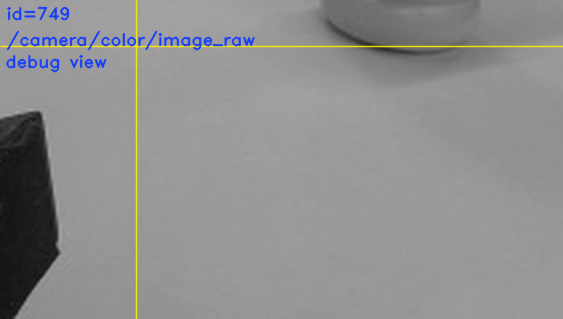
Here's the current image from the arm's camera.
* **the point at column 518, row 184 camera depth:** 25.1 centimeters
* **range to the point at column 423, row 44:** 34.0 centimeters
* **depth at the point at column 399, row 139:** 27.1 centimeters
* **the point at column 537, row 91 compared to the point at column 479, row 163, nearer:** the point at column 479, row 163
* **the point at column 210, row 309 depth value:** 18.1 centimeters
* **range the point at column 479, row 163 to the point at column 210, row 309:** 14.5 centimeters
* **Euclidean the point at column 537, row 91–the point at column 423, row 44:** 7.0 centimeters
